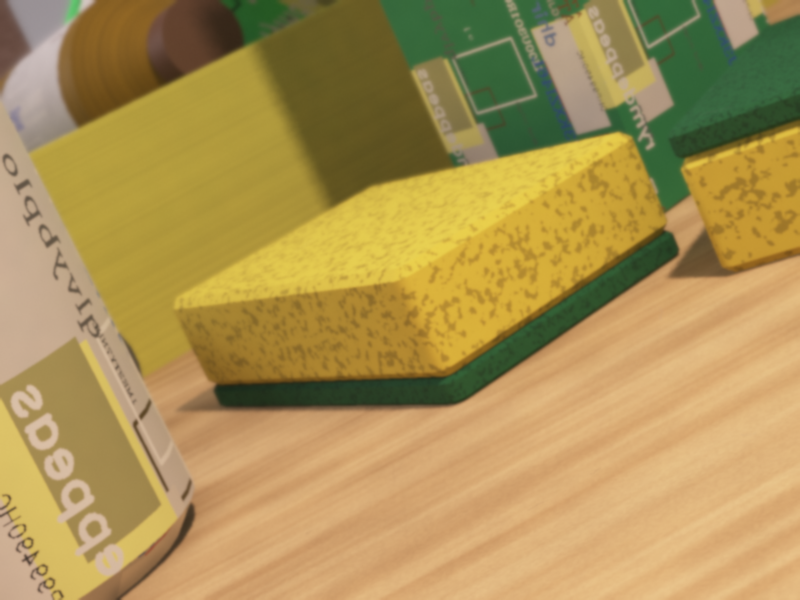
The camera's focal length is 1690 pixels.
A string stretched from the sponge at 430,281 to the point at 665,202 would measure 4.0 in.
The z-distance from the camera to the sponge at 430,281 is 13.2 in.
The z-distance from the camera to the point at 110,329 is 13.1 in.
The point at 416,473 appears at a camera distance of 12.2 in.
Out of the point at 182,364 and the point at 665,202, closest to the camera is the point at 665,202.
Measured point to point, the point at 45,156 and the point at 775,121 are 9.8 in apart.
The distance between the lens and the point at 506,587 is 9.6 in.
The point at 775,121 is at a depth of 12.8 in.
